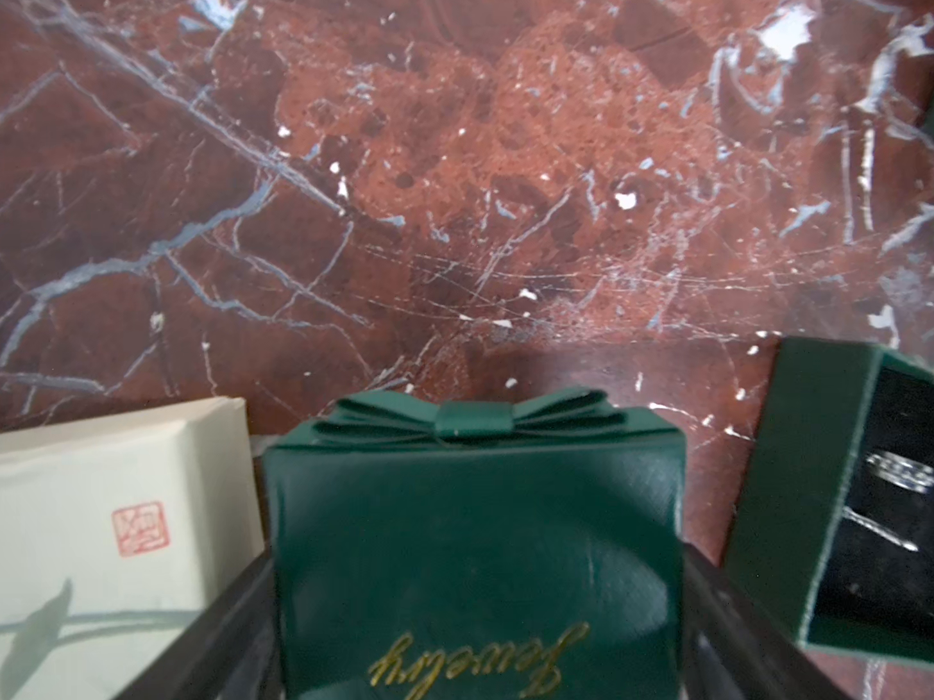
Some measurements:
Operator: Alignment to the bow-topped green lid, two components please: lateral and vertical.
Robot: 0.2 cm left; 2.4 cm up.
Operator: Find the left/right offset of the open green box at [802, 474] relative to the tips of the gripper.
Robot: 9.6 cm right.
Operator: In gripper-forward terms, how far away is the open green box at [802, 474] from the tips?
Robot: 3.6 cm.
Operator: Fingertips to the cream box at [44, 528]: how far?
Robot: 8.5 cm.
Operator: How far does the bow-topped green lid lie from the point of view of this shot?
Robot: 7.9 cm.
